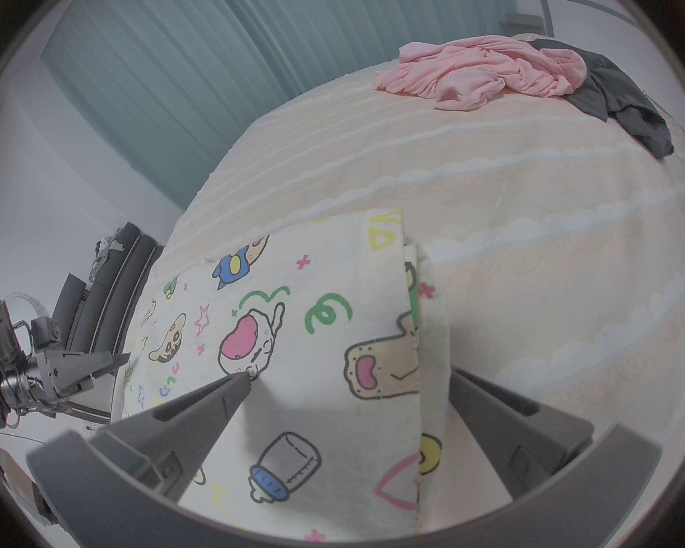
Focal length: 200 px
From where the camera sits, does the spot at [203, 190] lie nearer than the spot at [507, 319]?
[A] Yes [B] No
-> [B]
Find the depth of the spot at [284, 98].
[A] 104.8 centimeters [B] 55.9 centimeters
-> [A]
Along the viewing direction, how far away is the spot at [337, 300]?
[A] 4.5 centimeters [B] 8.0 centimeters [C] 1.4 centimeters [D] 2.5 centimeters
-> [B]
Between the spot at [329, 169] and the spot at [296, 116], which is at greater depth?
[A] the spot at [329, 169] [B] the spot at [296, 116]
-> [B]
